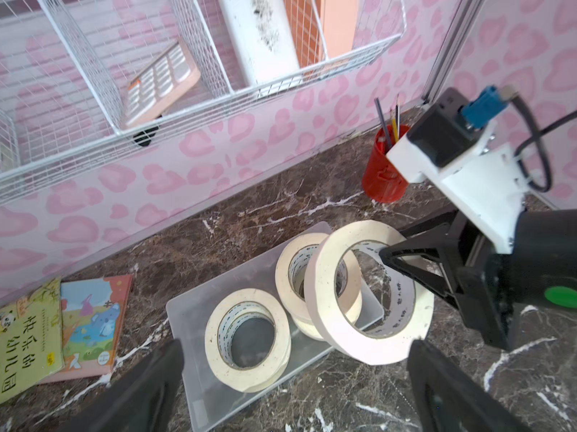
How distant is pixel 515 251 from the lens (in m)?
0.142

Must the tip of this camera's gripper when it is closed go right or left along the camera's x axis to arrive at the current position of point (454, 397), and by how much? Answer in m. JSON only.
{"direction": "right", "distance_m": 0.044}

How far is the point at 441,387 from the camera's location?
0.074 metres

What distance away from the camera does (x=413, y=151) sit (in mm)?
139

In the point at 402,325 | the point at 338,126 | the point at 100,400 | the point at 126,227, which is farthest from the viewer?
the point at 338,126

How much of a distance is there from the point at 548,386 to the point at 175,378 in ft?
1.715

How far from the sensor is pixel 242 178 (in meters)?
0.548

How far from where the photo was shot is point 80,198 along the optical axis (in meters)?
0.405

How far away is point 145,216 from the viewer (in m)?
0.487

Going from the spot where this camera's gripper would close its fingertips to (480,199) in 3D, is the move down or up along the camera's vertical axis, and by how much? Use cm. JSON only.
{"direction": "up", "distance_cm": 5.9}

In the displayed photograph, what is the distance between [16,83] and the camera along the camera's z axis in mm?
290

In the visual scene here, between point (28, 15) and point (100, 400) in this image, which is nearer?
point (100, 400)

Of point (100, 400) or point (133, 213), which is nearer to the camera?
point (100, 400)

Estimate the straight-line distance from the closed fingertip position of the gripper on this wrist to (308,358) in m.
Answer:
0.320

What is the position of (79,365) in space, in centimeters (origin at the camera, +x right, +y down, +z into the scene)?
(-32.0, 21.5, 38.3)

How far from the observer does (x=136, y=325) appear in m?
0.414

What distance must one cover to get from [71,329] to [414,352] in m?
0.526

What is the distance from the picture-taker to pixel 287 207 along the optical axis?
1.663ft

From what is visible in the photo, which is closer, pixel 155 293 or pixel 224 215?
pixel 155 293

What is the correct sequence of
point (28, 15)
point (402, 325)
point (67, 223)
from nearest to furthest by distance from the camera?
point (402, 325) → point (28, 15) → point (67, 223)

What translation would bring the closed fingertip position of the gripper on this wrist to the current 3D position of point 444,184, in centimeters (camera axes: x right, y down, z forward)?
(8.5, -6.6, 3.8)

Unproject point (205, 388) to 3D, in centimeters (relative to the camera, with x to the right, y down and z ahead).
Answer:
(-12.1, 23.8, 36.3)

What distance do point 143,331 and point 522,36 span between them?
891 millimetres

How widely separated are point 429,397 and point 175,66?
309 millimetres

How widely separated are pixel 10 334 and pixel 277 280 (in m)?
0.458

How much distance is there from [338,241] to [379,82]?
0.498m

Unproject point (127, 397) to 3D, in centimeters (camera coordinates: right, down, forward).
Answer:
(-4.4, 4.6, 6.7)
